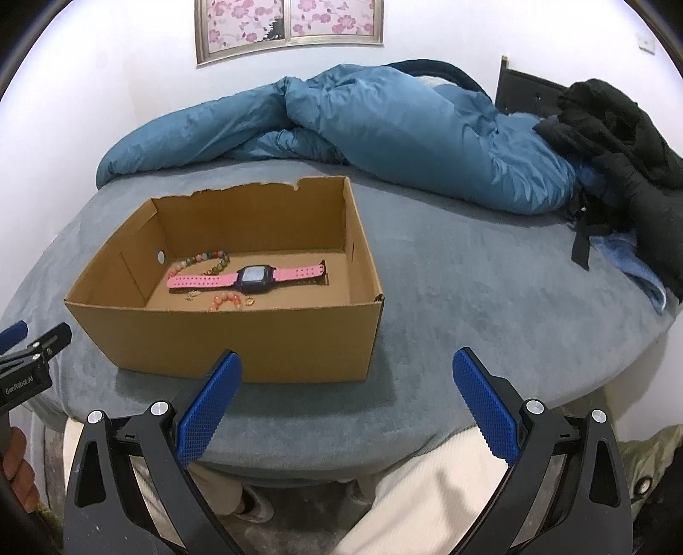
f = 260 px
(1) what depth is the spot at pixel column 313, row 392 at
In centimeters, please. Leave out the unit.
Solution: 22.3
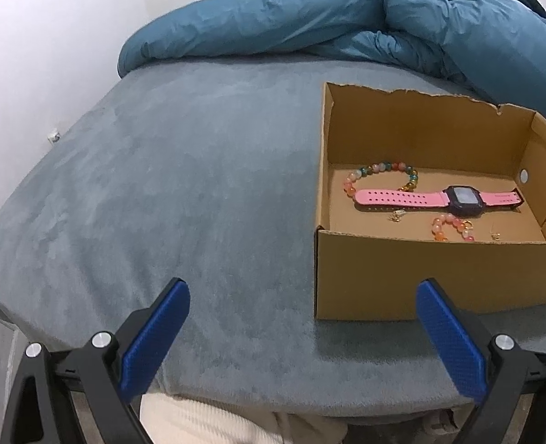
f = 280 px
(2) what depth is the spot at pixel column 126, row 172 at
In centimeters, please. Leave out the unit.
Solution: 37.9
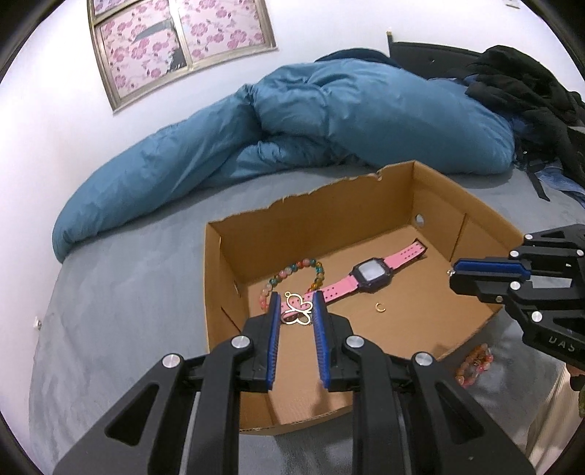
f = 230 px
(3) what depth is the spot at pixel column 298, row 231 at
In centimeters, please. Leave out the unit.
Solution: 28.9
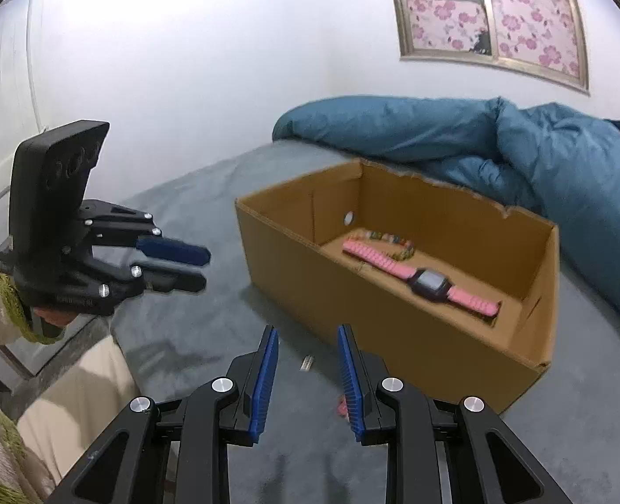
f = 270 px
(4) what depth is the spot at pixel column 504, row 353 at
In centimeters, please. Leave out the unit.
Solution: 10.3
